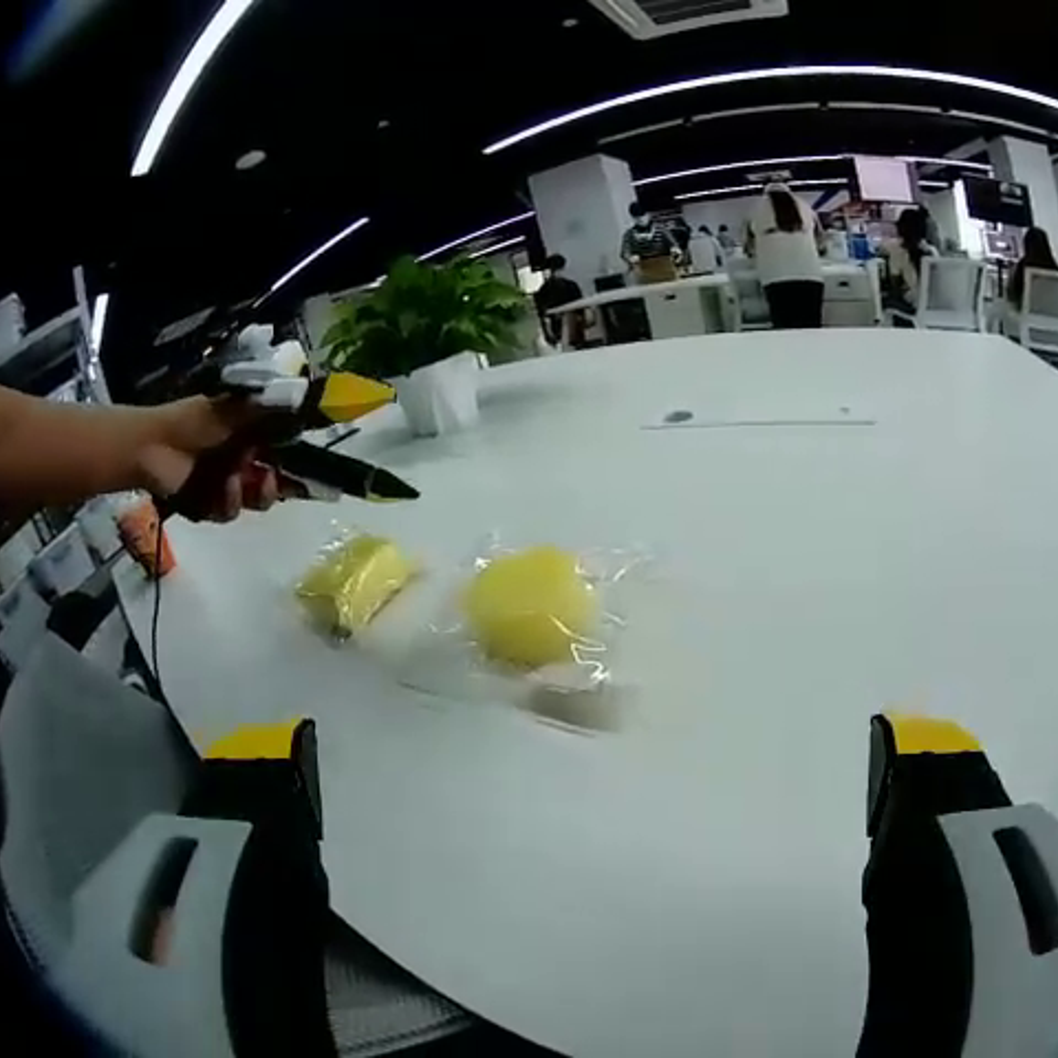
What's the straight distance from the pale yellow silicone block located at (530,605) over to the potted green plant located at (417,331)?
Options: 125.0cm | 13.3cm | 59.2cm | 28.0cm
59.2cm
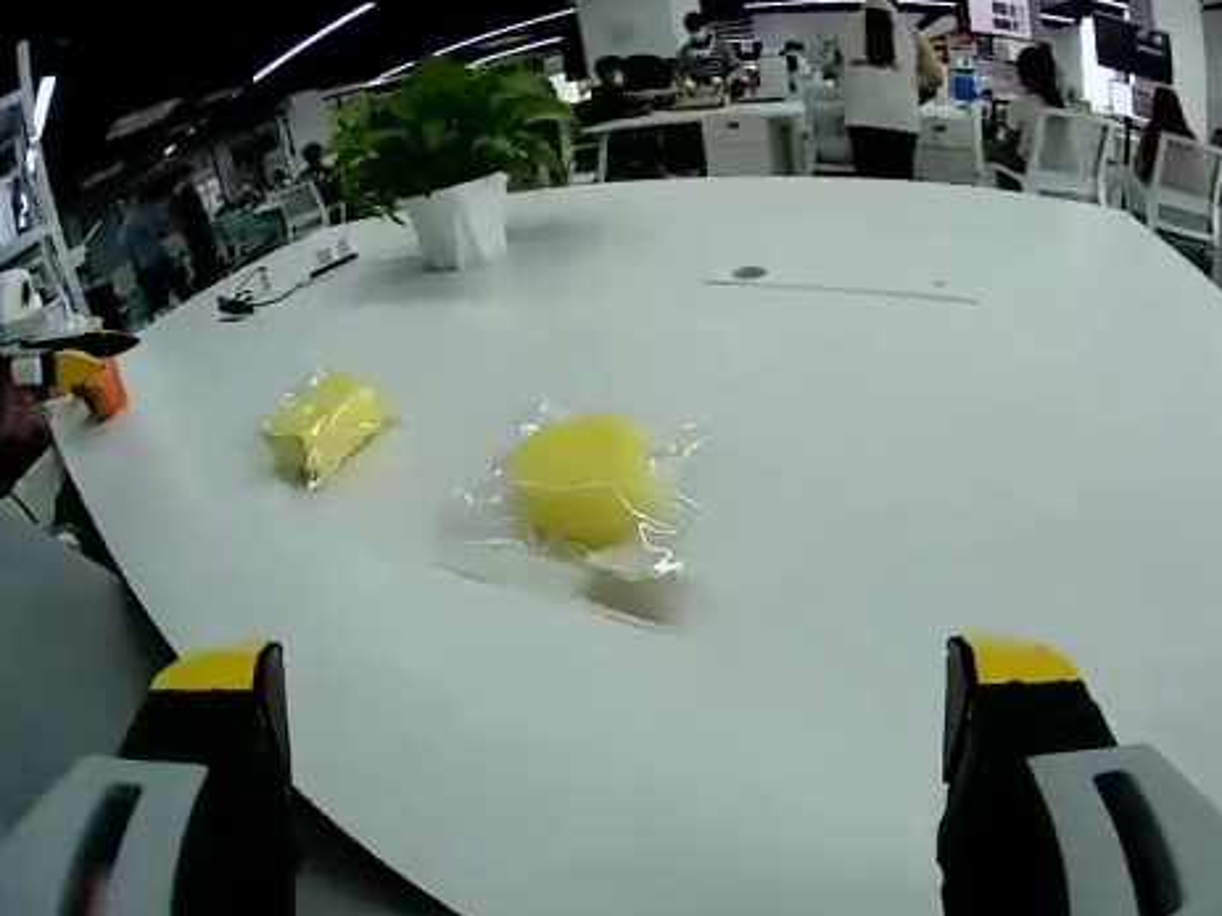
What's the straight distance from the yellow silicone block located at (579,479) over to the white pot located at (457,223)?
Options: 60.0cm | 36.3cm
60.0cm
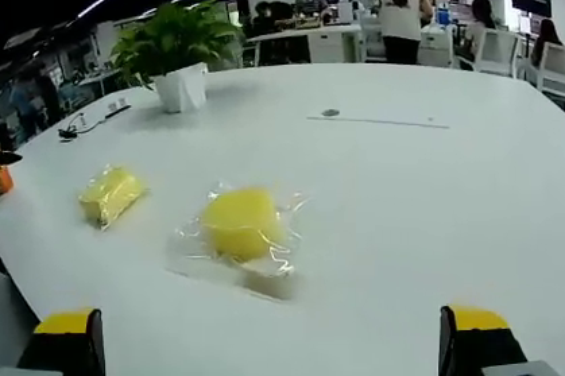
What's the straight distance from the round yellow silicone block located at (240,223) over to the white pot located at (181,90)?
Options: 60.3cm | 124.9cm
60.3cm
